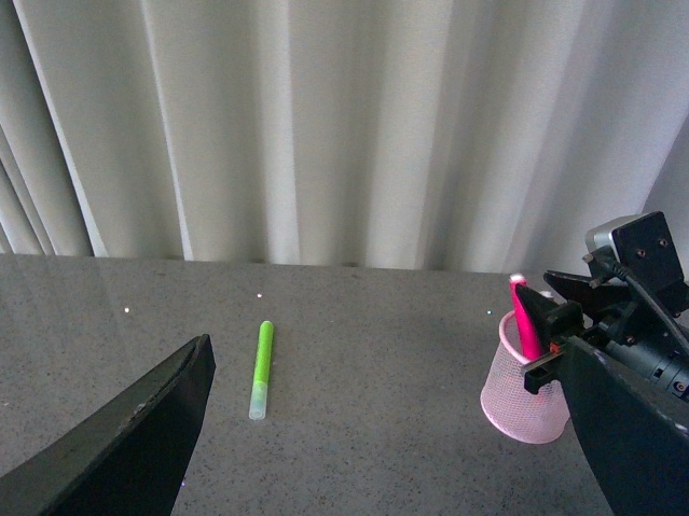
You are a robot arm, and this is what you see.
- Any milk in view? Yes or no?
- no
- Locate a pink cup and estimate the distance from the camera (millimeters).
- (523,401), 379 mm
